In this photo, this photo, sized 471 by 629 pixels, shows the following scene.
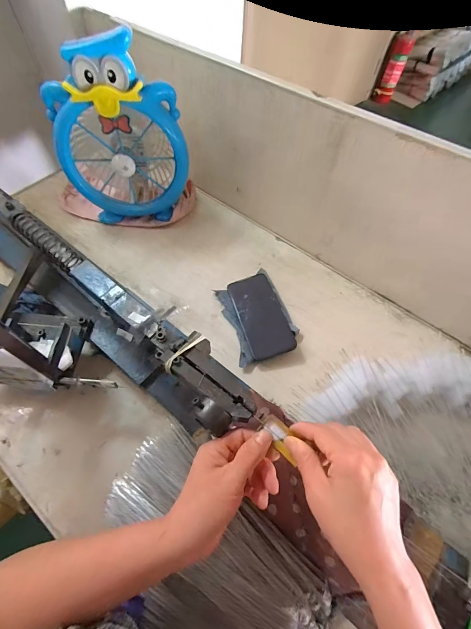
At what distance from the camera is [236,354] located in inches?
20.45

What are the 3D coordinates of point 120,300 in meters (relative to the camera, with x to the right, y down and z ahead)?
(-0.141, -0.017, 0.377)

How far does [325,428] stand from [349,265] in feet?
1.306

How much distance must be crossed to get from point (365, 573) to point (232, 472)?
12.1cm

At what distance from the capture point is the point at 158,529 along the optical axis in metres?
0.266

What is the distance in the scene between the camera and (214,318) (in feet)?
1.823

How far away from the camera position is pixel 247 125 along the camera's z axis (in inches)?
21.58

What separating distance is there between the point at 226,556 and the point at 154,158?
705 mm

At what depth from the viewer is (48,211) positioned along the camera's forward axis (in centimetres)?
65.4

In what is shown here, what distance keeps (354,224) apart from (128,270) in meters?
0.429

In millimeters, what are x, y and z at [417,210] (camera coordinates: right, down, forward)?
(272, -156, 459)

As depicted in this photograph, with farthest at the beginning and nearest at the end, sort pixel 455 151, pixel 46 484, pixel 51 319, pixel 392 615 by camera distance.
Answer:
pixel 51 319 > pixel 46 484 > pixel 455 151 > pixel 392 615

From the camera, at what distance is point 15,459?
16.98 inches

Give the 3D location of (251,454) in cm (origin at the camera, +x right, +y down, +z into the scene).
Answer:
(1.6, 13.4, 29.5)

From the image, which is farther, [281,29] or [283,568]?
[281,29]

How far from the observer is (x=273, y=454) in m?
0.308

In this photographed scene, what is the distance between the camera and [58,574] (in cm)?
24.9

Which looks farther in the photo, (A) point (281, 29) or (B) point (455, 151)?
(A) point (281, 29)

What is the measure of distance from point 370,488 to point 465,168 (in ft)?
1.299

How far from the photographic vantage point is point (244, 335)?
53.1 cm

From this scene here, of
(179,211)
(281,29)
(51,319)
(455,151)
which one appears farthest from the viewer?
(281,29)

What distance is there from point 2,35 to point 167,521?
118.0cm

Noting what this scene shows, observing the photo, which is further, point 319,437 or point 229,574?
point 229,574
